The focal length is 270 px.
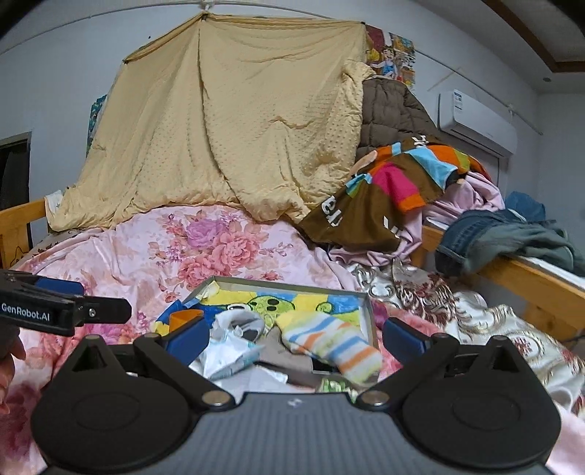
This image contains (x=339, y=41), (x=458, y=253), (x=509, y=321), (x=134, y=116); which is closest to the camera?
(x=509, y=321)

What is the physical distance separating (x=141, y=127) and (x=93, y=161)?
0.876 ft

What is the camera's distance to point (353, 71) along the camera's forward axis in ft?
2.856

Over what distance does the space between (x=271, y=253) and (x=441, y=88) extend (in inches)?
65.11

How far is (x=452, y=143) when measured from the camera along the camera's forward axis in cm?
151.4

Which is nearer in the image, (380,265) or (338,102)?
(380,265)

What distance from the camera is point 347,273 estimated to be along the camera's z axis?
0.650 meters

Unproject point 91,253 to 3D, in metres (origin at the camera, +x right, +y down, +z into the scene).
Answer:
(-0.483, -0.001, 0.506)

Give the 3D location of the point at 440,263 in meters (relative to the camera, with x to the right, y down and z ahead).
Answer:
(0.294, 0.020, 0.498)

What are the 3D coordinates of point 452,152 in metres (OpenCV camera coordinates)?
(0.479, -0.312, 0.692)

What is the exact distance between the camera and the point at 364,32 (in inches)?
44.64

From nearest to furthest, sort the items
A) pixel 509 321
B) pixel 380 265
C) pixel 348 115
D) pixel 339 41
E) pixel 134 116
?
pixel 509 321 < pixel 380 265 < pixel 348 115 < pixel 134 116 < pixel 339 41

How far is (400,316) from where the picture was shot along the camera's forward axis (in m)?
0.451

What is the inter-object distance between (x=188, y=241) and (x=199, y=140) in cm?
47.1

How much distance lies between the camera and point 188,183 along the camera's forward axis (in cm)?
85.3

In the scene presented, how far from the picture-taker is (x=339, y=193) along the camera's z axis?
0.825 m

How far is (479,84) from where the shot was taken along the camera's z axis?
1436mm

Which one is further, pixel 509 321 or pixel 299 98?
pixel 299 98

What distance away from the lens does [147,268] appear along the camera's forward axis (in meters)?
0.608

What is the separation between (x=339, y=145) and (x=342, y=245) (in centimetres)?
37.3

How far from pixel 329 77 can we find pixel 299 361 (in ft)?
3.918

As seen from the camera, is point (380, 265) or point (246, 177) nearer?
point (380, 265)

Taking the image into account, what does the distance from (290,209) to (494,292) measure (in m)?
0.627
